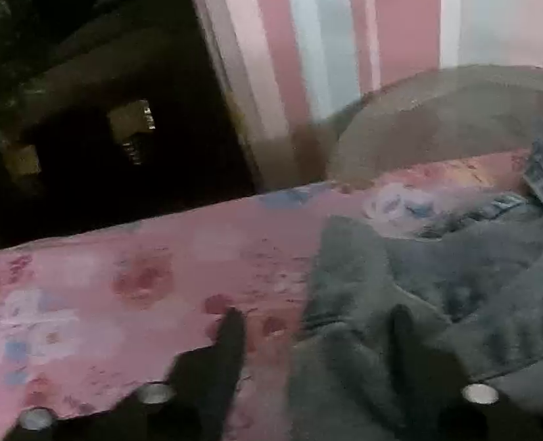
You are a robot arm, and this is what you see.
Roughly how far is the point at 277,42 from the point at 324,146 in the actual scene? The segment joining the point at 277,42 and the point at 324,146 has a length of 230 mm.
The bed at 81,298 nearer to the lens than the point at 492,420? No
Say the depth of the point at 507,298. Looking through the camera, the point at 507,298 is about 105 mm away.
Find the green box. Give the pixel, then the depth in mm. There isn't a green box in this view.
